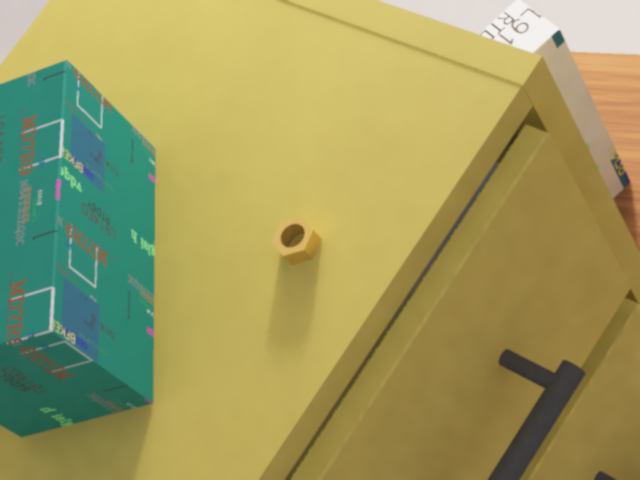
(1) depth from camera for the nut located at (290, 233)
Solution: roughly 534 millimetres
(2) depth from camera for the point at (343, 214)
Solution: roughly 532 millimetres
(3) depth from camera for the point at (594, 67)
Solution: roughly 932 millimetres
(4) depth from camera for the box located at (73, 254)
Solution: roughly 500 millimetres
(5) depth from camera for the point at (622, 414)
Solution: roughly 692 millimetres
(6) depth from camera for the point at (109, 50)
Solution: roughly 638 millimetres
